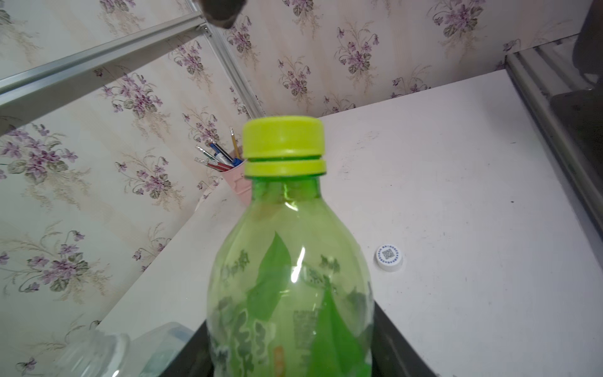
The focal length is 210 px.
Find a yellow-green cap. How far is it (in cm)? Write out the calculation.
Position in the image: (279, 139)
Endpoints: (243, 149), (324, 144)
Apparent span = sqrt((324 - 243)^2 + (149 - 144)^2) = 81 px
Actual span ≈ 2.8 cm
Depth = focal length * actual span / apparent span = 210 * 2.8 / 81 = 7.3 cm
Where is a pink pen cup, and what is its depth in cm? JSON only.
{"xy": [233, 176], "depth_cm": 40.0}
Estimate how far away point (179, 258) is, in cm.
46.7
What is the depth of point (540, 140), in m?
0.29
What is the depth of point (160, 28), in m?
0.56
